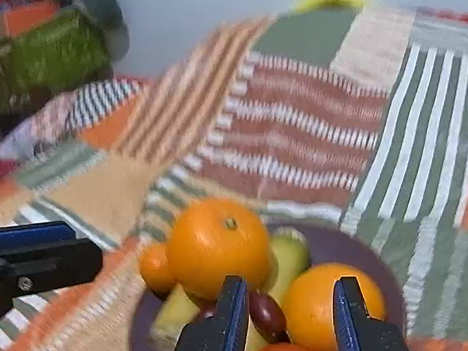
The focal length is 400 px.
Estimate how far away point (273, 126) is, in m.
0.443
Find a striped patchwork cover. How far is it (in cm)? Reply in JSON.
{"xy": [462, 145], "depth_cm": 39.3}
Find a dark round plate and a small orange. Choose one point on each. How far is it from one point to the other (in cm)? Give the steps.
Dark round plate: at (329, 244), depth: about 31.4 cm
Small orange: at (217, 238), depth: about 23.4 cm
Difference in the image plane: about 7.5 cm
Depth difference = 31.4 - 23.4 = 8.0 cm
Distance = sqrt(difference in the image plane^2 + depth difference^2) = sqrt(7.5^2 + 8.0^2) = 11.0 cm
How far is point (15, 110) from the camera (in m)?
1.285
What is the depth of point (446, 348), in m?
0.232
